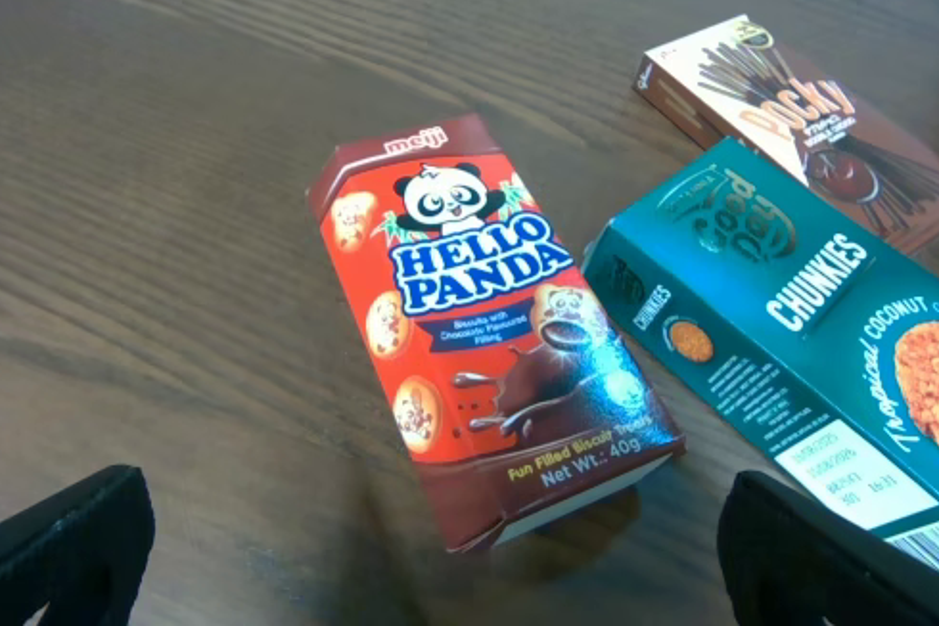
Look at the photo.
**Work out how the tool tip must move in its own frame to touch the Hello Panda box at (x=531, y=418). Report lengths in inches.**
right 1.1 inches, down 1.5 inches, forward 2.6 inches

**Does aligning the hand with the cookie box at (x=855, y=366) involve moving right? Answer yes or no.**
yes

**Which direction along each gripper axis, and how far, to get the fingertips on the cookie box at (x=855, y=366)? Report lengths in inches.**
right 5.2 inches, down 1.4 inches, forward 3.5 inches

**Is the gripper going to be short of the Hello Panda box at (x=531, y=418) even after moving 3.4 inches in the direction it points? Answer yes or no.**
no

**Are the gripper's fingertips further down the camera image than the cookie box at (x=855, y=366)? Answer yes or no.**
yes

